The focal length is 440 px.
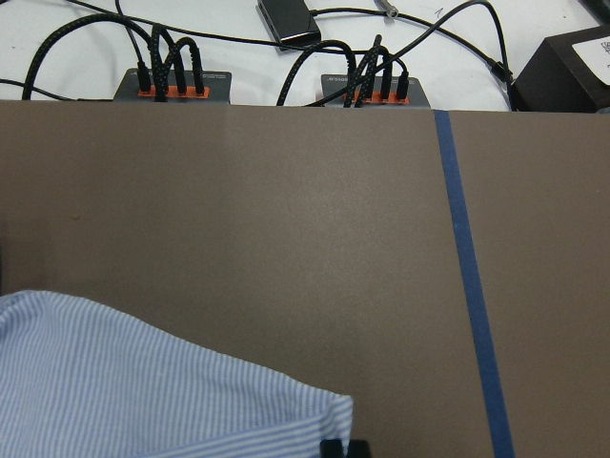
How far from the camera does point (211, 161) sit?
0.264 m

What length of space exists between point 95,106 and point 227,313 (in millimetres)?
157

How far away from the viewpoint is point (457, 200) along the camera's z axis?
266 millimetres

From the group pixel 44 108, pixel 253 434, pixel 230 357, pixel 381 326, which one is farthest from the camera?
pixel 44 108

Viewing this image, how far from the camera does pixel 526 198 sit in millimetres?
270

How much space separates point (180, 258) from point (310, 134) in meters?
0.111

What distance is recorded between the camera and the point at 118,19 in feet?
1.042

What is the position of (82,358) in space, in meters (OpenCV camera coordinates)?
(-0.106, 0.062, 0.208)

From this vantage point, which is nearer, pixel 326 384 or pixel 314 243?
pixel 326 384

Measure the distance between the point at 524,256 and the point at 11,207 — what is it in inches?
11.31

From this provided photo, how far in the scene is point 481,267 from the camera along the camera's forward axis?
0.813 feet

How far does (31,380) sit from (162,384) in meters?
0.060

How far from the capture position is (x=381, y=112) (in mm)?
290

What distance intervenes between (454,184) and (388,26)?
280mm

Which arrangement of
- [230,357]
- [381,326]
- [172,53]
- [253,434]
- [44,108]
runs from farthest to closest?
[172,53] > [44,108] > [381,326] > [230,357] > [253,434]

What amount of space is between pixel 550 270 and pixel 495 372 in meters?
0.071

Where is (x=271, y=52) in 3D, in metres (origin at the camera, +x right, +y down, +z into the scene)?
(-0.035, -0.177, 0.444)

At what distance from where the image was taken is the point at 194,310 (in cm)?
22.5

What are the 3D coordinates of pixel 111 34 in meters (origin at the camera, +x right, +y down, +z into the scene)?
(-0.194, -0.192, 0.437)

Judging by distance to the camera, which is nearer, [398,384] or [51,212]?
[398,384]

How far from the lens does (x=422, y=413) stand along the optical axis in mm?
212

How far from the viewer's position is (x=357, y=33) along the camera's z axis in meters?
0.467
